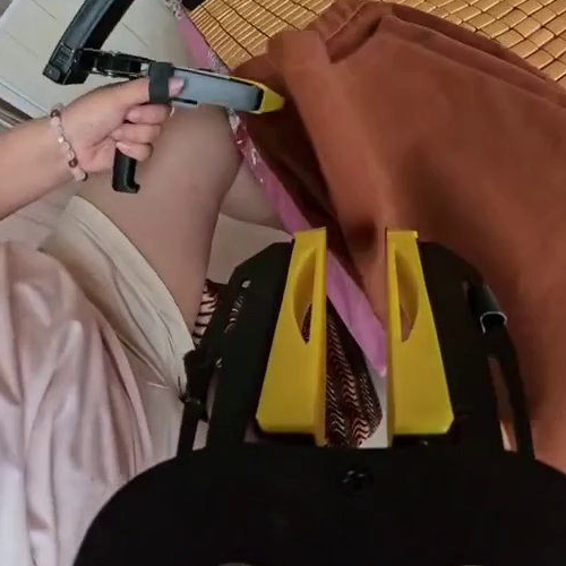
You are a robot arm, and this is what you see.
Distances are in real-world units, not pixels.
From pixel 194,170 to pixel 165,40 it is 1.308 m.
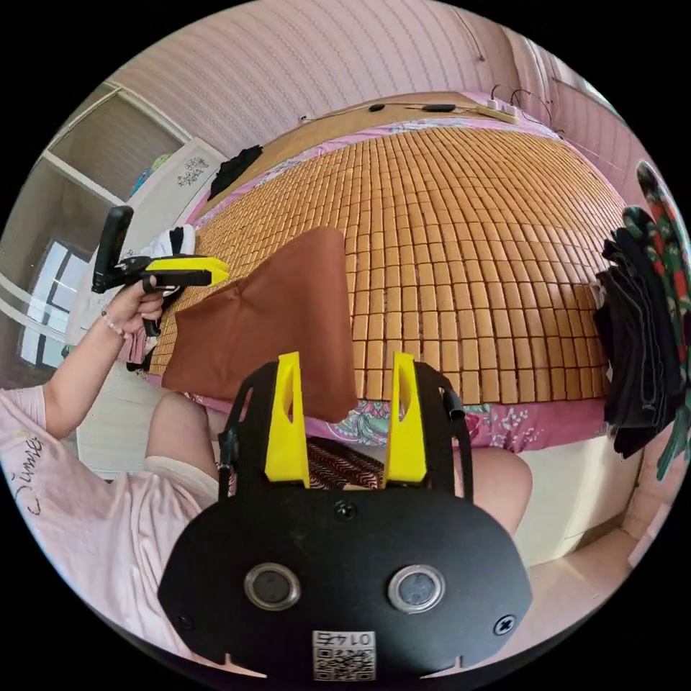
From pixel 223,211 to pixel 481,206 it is 1.111 m.
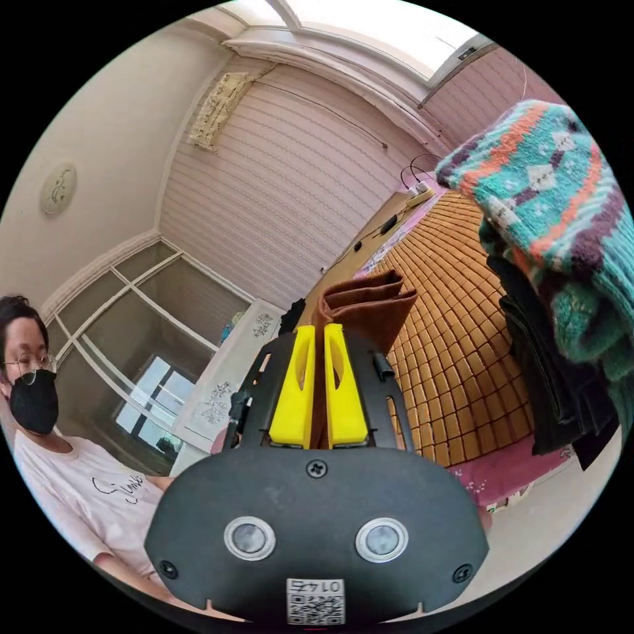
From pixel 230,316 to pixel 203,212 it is 1.389 m.
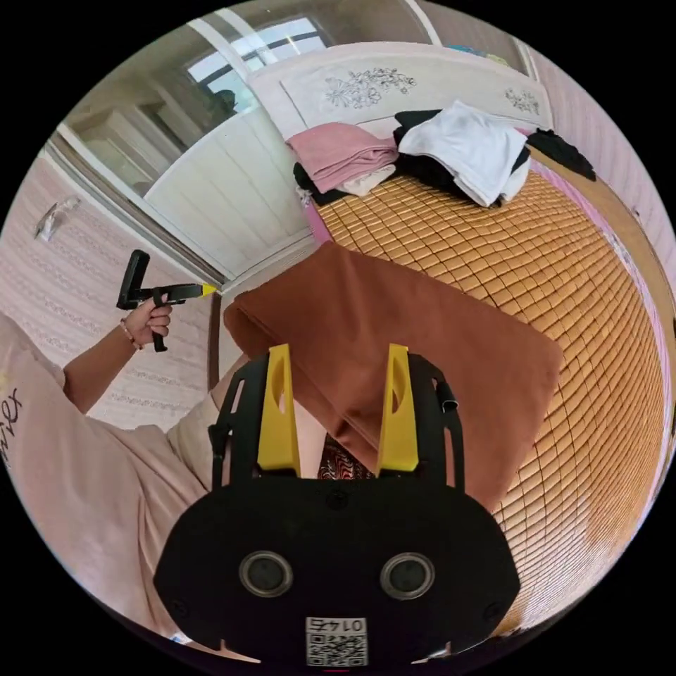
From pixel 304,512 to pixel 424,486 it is 0.035 m.
